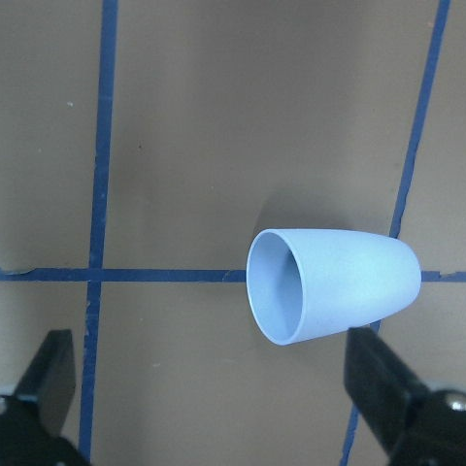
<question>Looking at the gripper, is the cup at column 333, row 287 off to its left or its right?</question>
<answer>right</answer>
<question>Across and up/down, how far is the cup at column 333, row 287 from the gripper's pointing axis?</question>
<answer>right by 8.5 centimetres, then down by 2.3 centimetres</answer>
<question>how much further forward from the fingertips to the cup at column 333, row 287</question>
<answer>12.8 centimetres</answer>
